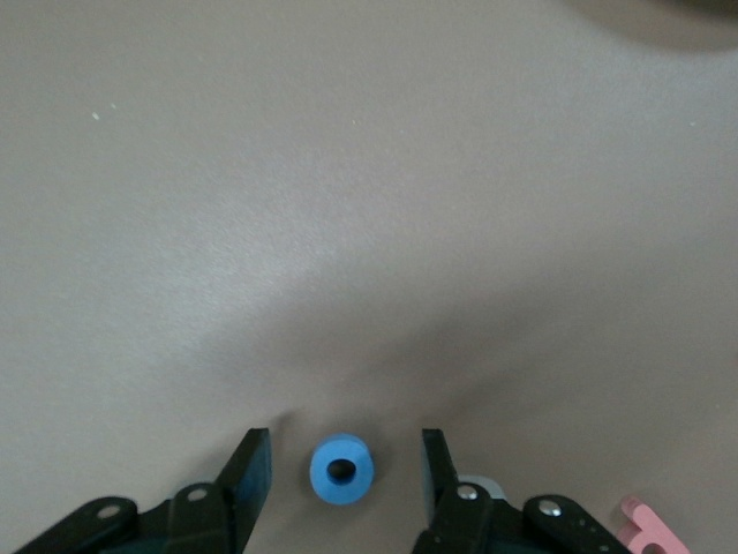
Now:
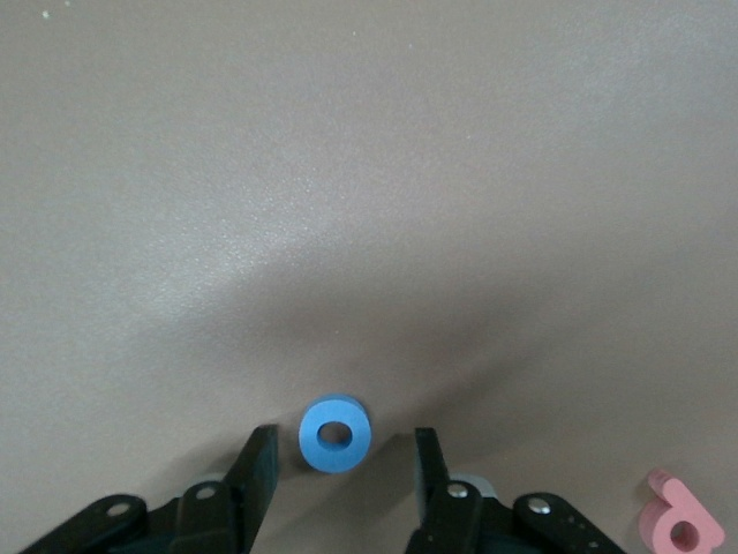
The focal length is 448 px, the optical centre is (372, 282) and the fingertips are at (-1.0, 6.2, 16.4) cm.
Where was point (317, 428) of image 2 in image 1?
[326, 465]
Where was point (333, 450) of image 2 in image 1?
[340, 484]
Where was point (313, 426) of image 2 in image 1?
[322, 463]
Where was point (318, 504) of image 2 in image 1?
[327, 536]
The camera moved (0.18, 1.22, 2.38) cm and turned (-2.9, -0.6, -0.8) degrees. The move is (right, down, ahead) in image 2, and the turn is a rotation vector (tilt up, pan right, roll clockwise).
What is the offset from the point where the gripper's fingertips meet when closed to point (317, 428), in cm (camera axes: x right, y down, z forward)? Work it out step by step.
Match in image 1: (326, 465)
Lens distortion: small
Corrected for the turn = (326, 465) rotated by (2.9, 0.6, 0.8) degrees = (329, 438)
Parallax in x = 329 - 317 = 12 px
Pixels from centre = 329 - 372 = -43 px
Depth = (focal length · move right - pixels from centre · move ahead) / parallax = (448 · 0.18 - (-43) · 2.38) / 12 = (80.64 - (-102.34)) / 12 = 182.98 / 12 = 15.2 cm
Right of the camera = (x - centre x) · depth / focal length = (317 - 372) · 15.2 / 448 = -1.9 cm
Down from the camera = (y - centre y) · depth / focal length = (428 - 282) · 15.2 / 448 = 5.0 cm
From the fingertips = (right, down, depth) - fingertips = (-1.9, 5.0, 15.2) - (-1.0, 6.2, 16.4) = (-0.9, -1.2, -1.2) cm
Would the fingertips close on that exact spot? maybe
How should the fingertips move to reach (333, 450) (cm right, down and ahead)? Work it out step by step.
Match in image 1: (340, 484)
Lens distortion: small, but the point shifts too little to triangulate reliably
Depth by eye ≈ 15.2 cm
Right of the camera = (x - centre x) · depth / focal length = (333 - 372) · 15.2 / 448 = -1.3 cm
Down from the camera = (y - centre y) · depth / focal length = (450 - 282) · 15.2 / 448 = 5.7 cm
From the fingertips = (right, down, depth) - fingertips = (-1.3, 5.7, 15.2) - (-1.0, 6.2, 16.4) = (-0.3, -0.5, -1.2) cm
Would the fingertips close on that exact spot? yes
